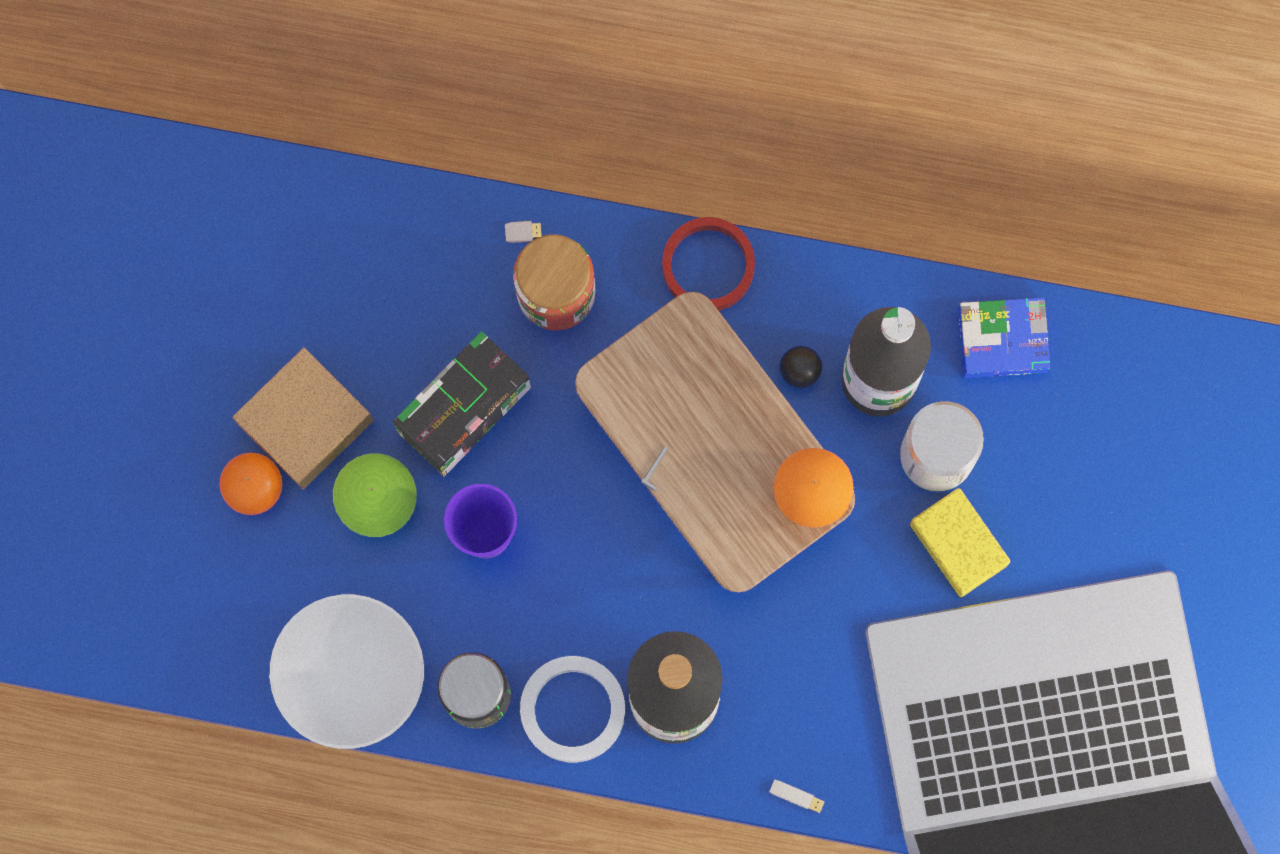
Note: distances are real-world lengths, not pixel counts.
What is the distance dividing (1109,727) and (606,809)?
103.3cm

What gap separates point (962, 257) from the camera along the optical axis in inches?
168.93

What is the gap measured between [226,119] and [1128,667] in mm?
1406

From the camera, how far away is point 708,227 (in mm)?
3584

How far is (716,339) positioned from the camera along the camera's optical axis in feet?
11.428

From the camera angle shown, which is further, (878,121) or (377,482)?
(878,121)

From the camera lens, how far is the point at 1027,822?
346.7cm

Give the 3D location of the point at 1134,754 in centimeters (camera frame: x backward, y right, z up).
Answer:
(-349.8, 48.6, -32.2)

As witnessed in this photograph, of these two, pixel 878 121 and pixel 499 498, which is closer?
pixel 499 498

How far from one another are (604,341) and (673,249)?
0.379ft

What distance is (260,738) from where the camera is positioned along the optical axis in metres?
4.405

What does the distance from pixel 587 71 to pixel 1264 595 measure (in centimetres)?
89.4

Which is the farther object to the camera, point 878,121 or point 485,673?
point 878,121

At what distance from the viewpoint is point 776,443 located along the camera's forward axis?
346.6cm

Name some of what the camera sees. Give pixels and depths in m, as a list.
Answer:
- laptop (1052, 726): 3.503 m
- USB stick (796, 796): 3.499 m

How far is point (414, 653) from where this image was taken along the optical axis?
349.7 centimetres

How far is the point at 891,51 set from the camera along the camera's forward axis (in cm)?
345.5

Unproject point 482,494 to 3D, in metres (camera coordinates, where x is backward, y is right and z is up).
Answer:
(-3.481, -0.154, -0.066)
